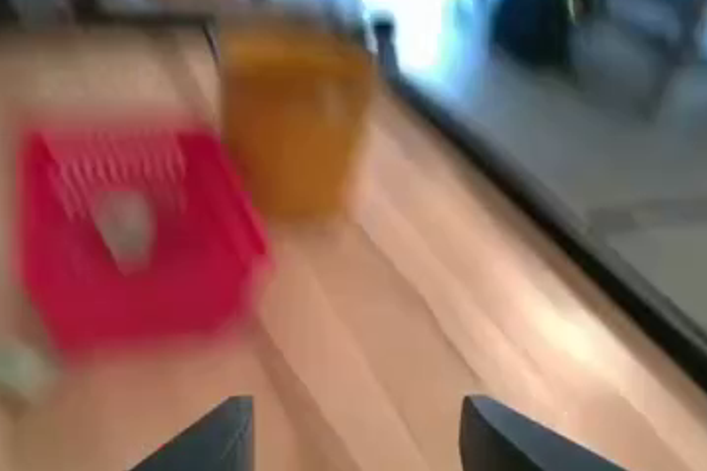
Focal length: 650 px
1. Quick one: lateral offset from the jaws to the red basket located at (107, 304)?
left 4.0 inches
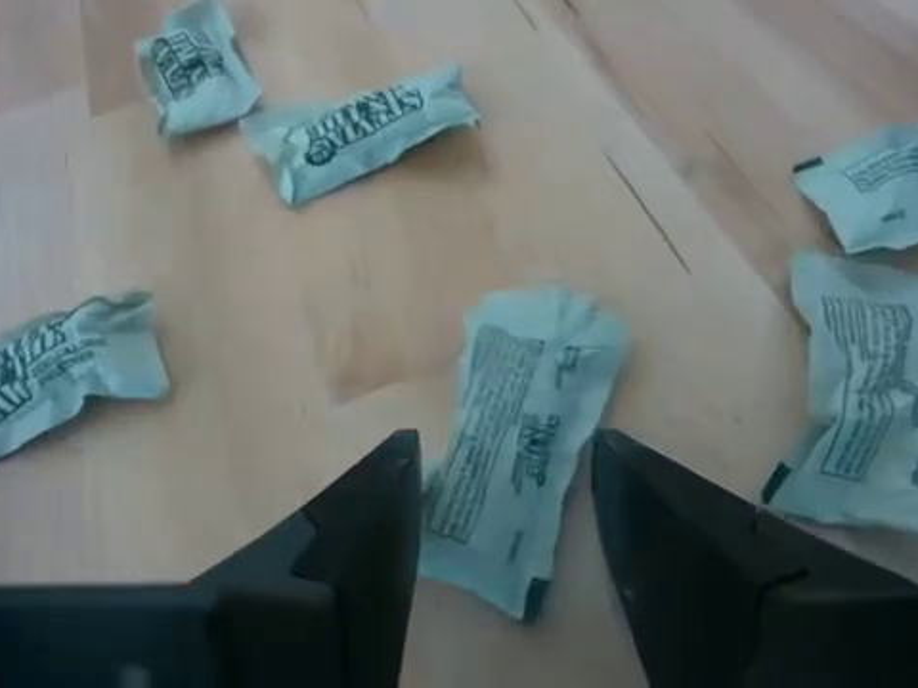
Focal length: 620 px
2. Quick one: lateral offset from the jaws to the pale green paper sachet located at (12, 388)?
left 4.1 inches
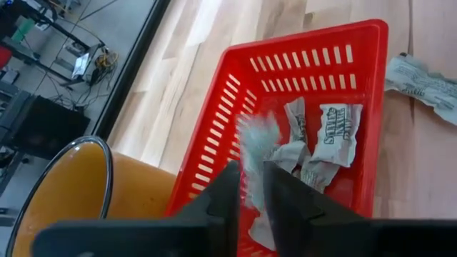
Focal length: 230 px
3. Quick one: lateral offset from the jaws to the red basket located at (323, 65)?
right 2.1 inches
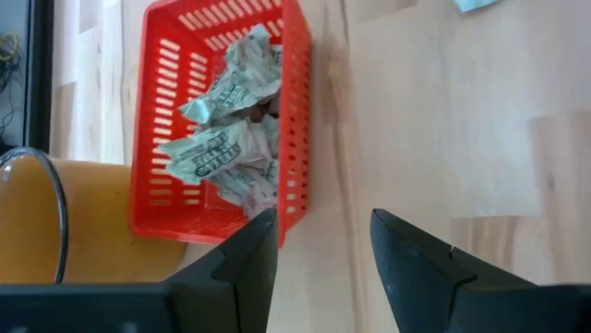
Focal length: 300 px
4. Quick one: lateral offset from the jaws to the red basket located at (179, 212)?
left 3.7 inches
